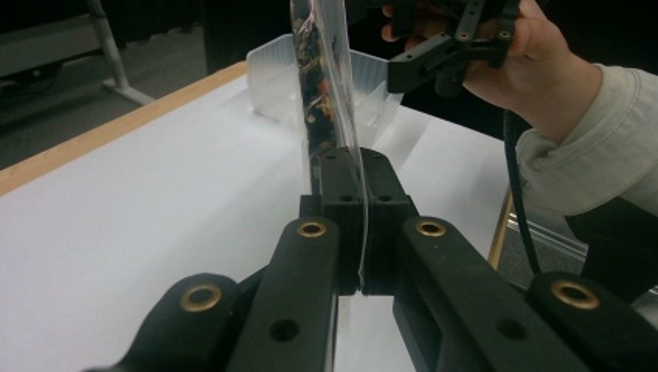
Question: Is it the case that pixel [536, 70] lies farther from the camera than the bag seen at [322, 79]?
[A] Yes [B] No
Answer: [A] Yes

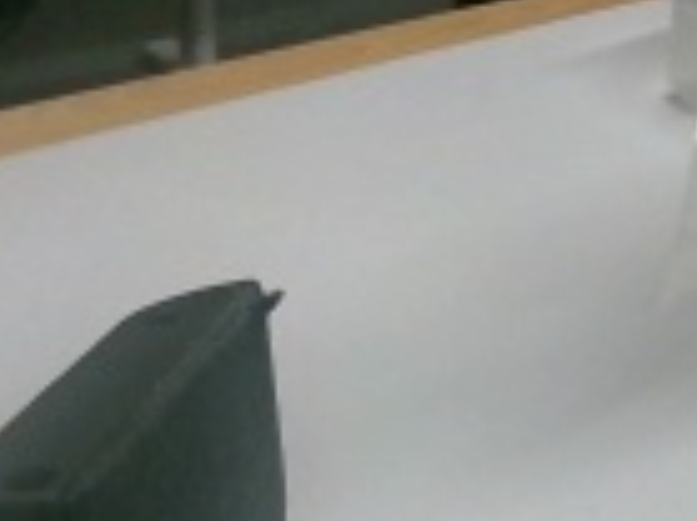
Question: Is it the case that pixel [508, 453] lies farther from the camera than pixel [107, 77]?
[A] Yes [B] No
Answer: [B] No

